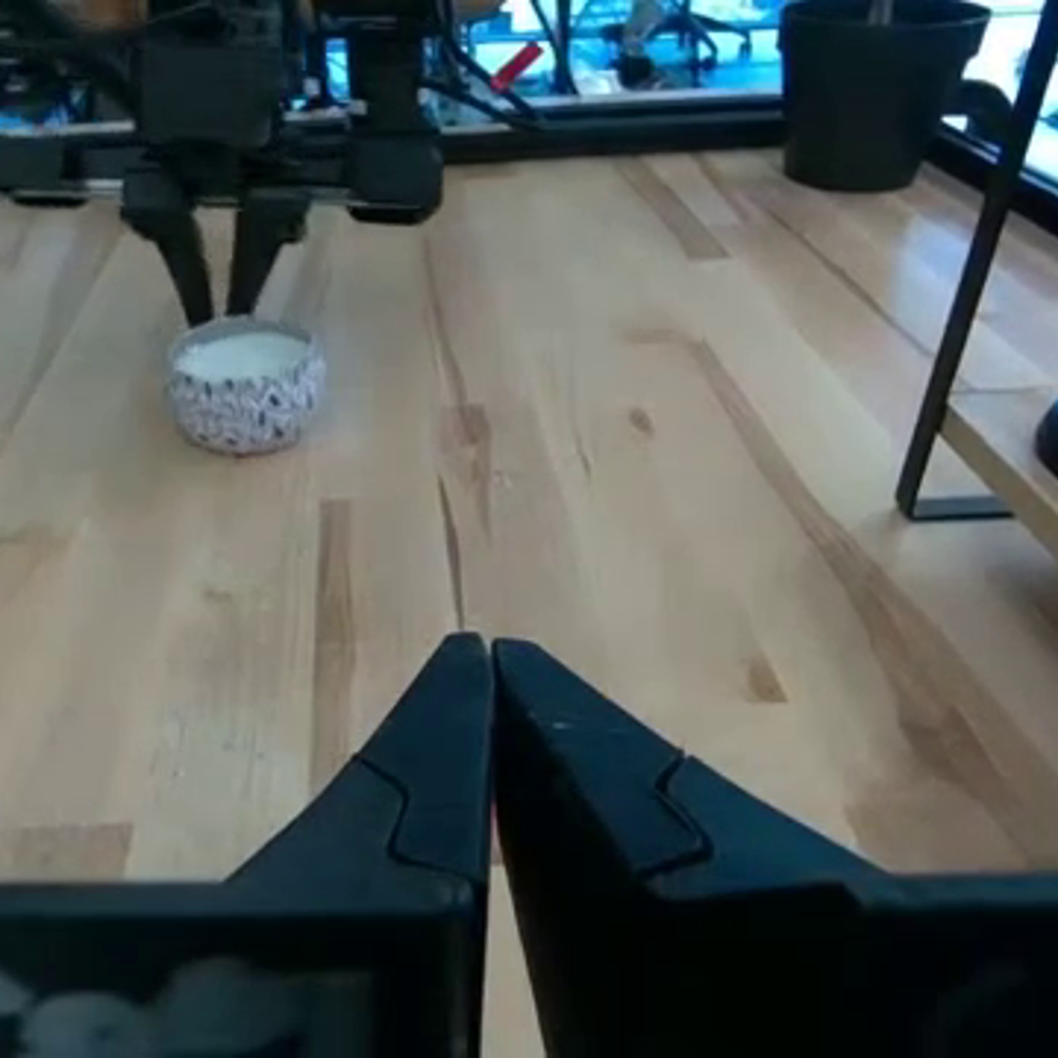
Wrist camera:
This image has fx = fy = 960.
> 6 inches: is the blue-and-white patterned candle bowl wider than that? Answer yes or no.
no
> Range to the blue-and-white patterned candle bowl? Roughly is fine. Don't use digits.
fourteen inches
